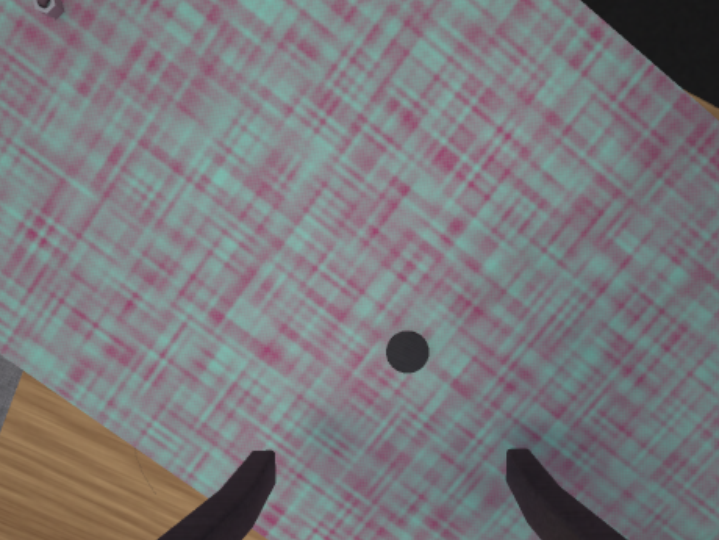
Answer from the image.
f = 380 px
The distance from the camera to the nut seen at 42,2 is 20 cm.
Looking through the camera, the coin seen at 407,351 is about 19 cm away.
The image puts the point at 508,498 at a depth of 20 cm.
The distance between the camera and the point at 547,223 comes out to 18 cm.
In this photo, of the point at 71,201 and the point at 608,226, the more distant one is the point at 71,201.
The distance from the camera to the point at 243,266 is 20 cm.
